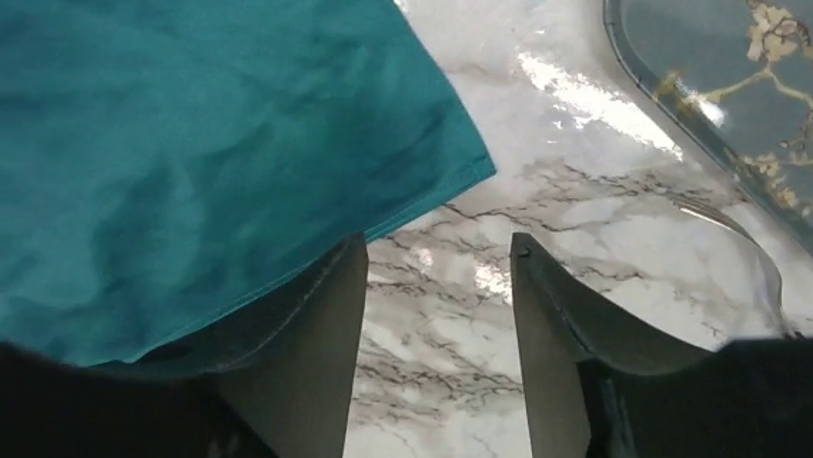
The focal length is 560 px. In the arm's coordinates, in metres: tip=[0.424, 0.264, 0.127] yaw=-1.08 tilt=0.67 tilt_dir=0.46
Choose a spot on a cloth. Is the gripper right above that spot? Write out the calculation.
Cloth: at (223, 102)
Where the gripper would land: (440, 169)
Gap right in the picture ≈ -0.095 m
Gap up in the picture ≈ 0.033 m
Picture right, in the arm's axes = (cos(yaw), sin(yaw)) = (cos(-1.08), sin(-1.08)) = (0.471, -0.882)
Picture up, in the arm's axes = (-sin(yaw), cos(yaw)) = (0.882, 0.471)
Move = gap right × picture right + gap up × picture up = -0.095 × (0.471, -0.882) + 0.033 × (0.882, 0.471) = (-0.016, 0.099) m
Target = tip + move = (0.424, 0.264) + (-0.016, 0.099) = (0.408, 0.363) m
Length of the move = √((-0.016)² + 0.099²) = 0.100 m
Lined up (within 0.02 m)? 0.100 ≥ 0.02, so no
